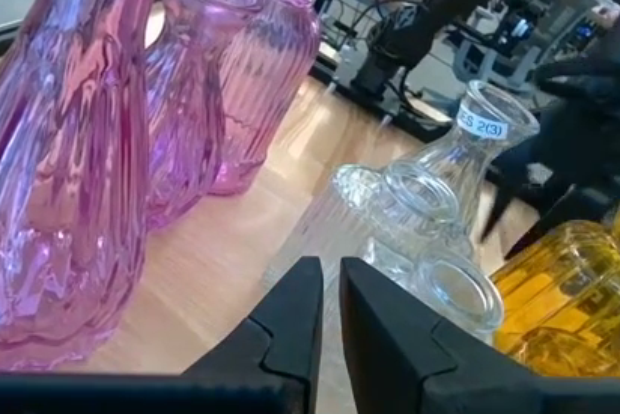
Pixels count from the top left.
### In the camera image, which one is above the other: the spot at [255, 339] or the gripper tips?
The gripper tips appear above the spot at [255, 339] in the camera image.

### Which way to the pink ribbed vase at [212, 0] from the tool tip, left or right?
That's left.

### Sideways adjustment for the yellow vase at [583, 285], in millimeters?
Something like 108mm right.

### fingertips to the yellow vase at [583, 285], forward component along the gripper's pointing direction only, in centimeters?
Still 7.5cm.

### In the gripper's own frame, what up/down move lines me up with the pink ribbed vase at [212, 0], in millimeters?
Go 61mm up.

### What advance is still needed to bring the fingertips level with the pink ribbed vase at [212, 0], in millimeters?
Approximately 86mm.

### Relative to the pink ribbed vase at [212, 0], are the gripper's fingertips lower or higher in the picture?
The gripper's fingertips are lower in the picture.

